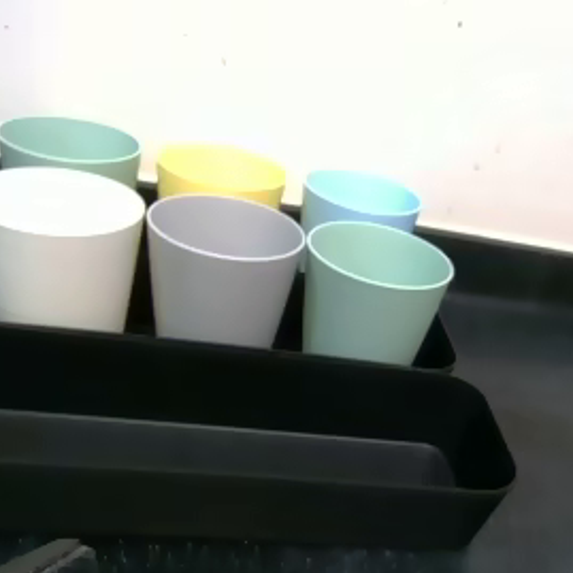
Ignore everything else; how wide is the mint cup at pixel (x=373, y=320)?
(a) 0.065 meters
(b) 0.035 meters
(a) 0.065 meters
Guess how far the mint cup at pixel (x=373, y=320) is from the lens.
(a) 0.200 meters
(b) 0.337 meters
(b) 0.337 meters
